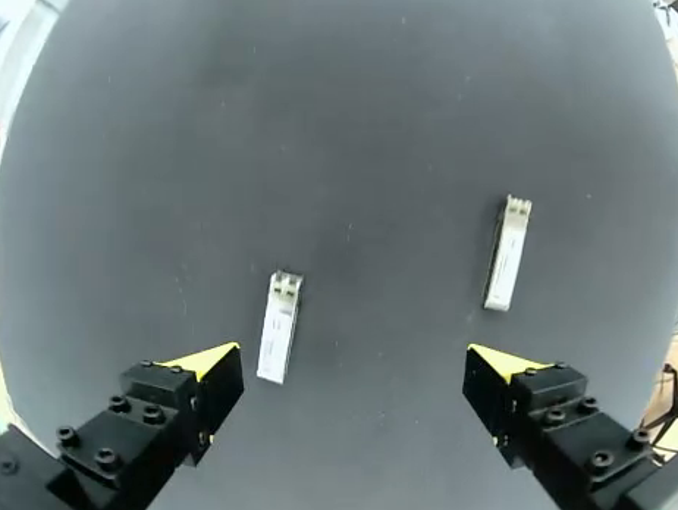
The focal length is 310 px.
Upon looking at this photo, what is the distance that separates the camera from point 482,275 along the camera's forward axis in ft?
0.45

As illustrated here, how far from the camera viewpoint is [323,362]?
144 millimetres

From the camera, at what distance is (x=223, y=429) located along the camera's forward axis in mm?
149

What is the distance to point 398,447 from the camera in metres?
0.14

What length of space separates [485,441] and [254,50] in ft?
0.85

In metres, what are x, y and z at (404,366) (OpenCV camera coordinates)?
(0.031, 0.055, 0.141)

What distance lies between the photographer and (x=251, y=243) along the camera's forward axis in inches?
5.70

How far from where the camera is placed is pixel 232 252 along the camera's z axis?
14.5 cm

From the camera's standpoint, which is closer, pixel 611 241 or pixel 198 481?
pixel 611 241

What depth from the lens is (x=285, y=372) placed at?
0.477 ft

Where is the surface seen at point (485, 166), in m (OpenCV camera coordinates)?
(0.072, -0.043, 0.136)

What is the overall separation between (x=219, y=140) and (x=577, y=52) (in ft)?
0.78

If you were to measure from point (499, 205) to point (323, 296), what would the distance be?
0.10 m

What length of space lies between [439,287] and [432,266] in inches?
0.41

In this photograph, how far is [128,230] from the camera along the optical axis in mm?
149

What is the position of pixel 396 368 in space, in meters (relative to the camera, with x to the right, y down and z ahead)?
(0.028, 0.055, 0.141)

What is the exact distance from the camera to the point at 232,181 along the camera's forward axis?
0.475 ft

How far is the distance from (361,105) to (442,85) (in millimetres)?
44

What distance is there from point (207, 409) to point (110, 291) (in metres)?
0.13
